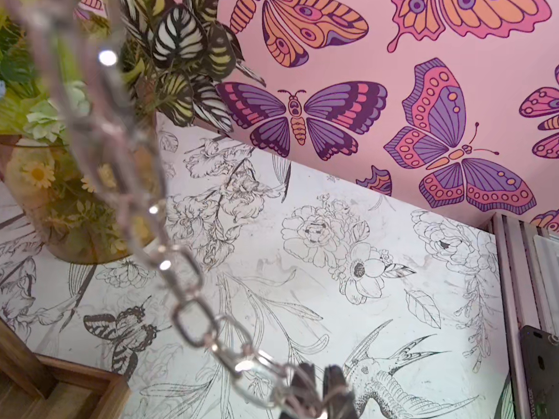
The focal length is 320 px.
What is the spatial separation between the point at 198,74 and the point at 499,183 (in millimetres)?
482

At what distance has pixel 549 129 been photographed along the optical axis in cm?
41.8

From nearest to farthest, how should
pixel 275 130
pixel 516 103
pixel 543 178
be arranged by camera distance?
pixel 516 103 → pixel 543 178 → pixel 275 130

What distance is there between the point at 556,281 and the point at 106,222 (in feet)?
1.99

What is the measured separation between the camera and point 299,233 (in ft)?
1.57

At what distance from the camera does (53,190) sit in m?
0.35

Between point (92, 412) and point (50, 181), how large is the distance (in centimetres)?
19.5

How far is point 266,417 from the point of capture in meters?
0.32

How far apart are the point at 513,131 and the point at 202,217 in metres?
0.48

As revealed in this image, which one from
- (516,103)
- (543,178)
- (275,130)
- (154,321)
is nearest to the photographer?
(154,321)

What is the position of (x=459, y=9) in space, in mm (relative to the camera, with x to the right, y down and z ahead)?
(236, -246, 390)

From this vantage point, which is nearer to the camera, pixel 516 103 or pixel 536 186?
pixel 516 103

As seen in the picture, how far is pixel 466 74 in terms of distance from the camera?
428 millimetres

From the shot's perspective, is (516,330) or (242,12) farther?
(242,12)

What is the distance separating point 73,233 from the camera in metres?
0.39

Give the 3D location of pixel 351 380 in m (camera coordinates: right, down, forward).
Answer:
(0.078, 0.169, 0.343)

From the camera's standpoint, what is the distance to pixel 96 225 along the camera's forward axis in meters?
0.39

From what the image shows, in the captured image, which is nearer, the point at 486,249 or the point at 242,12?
the point at 486,249

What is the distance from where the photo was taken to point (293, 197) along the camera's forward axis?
1.740ft

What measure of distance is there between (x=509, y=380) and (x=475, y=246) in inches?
7.53

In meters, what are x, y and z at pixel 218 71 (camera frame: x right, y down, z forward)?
(-0.057, -0.127, 0.324)

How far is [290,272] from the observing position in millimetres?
433

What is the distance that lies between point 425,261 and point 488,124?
219 mm
